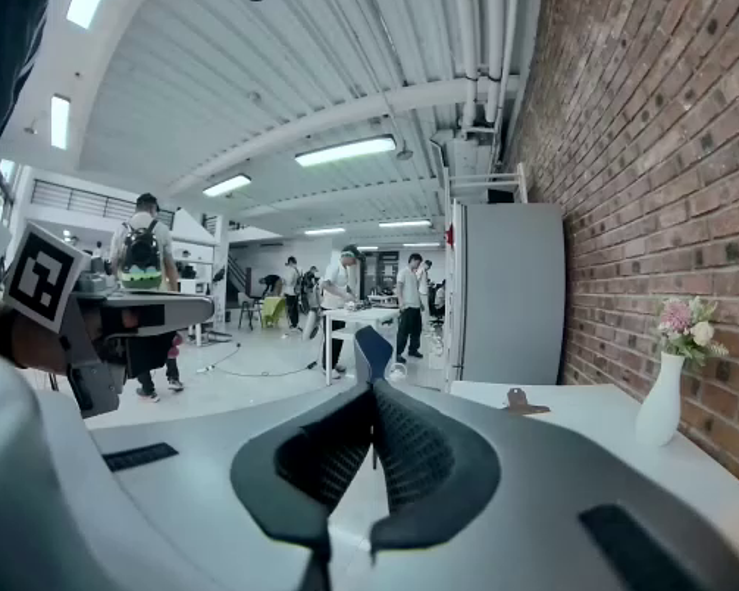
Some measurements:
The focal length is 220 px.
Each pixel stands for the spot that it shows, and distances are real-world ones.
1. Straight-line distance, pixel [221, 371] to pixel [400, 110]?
About 3.63 metres.
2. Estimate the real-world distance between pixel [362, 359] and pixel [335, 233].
About 3.79 metres.
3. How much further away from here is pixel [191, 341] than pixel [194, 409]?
About 1.64 metres.
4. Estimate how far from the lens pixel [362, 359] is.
About 1.15 metres.
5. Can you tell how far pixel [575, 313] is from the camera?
About 0.88 metres.
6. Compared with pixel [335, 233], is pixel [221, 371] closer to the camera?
Yes.
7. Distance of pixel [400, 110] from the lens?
About 1.76 metres.
